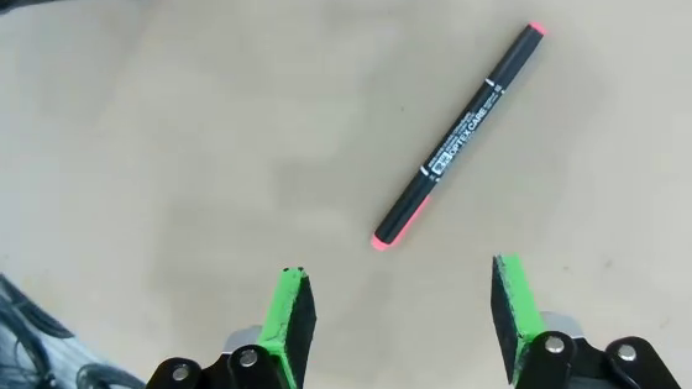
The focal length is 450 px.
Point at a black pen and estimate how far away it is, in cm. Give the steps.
Pixel: (413, 200)
Endpoints: (378, 248), (539, 25)
Apparent span = √((539 − 378)² + (248 − 25)²) = 275 px
True span ≈ 13.3 cm
Distance = focal length × true span ÷ apparent span = 450 × 13.3 ÷ 275 = 21.8 cm
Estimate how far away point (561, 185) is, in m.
0.22
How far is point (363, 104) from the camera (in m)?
0.20
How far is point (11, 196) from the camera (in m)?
0.23
